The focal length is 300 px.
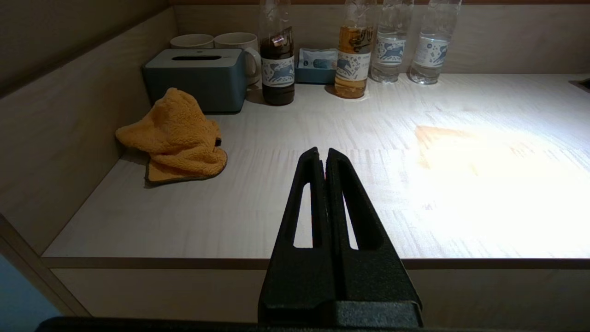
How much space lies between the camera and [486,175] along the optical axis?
420 millimetres

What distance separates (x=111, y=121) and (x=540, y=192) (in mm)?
604

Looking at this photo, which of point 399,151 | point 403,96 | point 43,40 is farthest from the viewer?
point 403,96

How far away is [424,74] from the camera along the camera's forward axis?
660 mm

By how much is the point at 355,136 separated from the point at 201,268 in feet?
1.027

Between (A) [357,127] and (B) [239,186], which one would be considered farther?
(A) [357,127]

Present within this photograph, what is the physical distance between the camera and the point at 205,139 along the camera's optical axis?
1.363 feet

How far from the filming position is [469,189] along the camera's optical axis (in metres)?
0.398

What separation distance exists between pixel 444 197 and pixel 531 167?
0.167 metres

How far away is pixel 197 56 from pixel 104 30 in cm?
15.6

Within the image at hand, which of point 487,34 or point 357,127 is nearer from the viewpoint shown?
point 357,127

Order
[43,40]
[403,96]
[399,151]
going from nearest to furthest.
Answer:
[43,40], [399,151], [403,96]

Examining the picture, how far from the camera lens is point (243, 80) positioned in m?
0.585

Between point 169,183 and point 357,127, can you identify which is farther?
point 357,127

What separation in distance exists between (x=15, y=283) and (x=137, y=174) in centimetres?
17.6

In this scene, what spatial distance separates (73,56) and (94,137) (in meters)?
0.101

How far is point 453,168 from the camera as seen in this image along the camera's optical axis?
433mm

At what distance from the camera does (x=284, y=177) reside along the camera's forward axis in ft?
1.367

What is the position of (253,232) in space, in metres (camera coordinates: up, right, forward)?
(-0.072, -0.048, 0.343)

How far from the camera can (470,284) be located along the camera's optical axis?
34.1 cm

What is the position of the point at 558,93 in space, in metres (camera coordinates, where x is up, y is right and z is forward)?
(0.161, 0.563, 0.636)

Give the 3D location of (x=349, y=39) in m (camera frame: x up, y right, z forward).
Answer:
(0.238, 0.099, 0.552)

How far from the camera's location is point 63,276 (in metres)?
0.334
